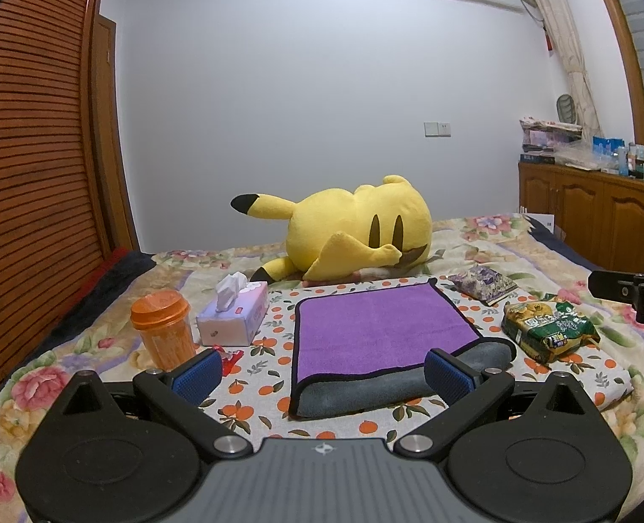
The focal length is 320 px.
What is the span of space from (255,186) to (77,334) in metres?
1.425

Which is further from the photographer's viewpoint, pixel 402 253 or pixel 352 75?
pixel 352 75

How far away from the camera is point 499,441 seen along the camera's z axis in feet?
0.172

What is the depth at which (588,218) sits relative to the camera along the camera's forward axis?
1.151 meters

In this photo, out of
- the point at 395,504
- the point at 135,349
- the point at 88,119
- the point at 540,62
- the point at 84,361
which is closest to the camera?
the point at 395,504

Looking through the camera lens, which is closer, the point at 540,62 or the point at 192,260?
the point at 192,260

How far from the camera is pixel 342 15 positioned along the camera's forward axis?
1475mm

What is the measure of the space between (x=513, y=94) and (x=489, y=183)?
0.676 meters

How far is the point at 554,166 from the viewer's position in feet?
4.507

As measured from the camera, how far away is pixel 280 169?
1.777 metres

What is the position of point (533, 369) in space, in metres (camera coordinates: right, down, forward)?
(0.293, 0.146, 0.344)

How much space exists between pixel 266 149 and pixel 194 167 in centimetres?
45.9

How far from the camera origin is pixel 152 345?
1.139 ft

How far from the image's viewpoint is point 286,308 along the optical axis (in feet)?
2.081

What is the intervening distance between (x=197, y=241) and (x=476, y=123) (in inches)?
75.59

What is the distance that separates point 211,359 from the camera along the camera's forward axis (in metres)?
0.130

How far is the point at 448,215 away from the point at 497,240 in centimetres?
95.4

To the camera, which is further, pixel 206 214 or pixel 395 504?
pixel 206 214

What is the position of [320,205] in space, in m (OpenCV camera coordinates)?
(-0.005, -0.143, 0.789)

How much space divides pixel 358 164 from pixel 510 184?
104.4 cm

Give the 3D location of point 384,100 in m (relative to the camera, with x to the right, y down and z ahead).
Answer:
(0.361, -0.953, 1.655)

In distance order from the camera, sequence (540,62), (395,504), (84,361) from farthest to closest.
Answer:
(540,62), (84,361), (395,504)

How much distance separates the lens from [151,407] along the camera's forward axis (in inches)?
2.92
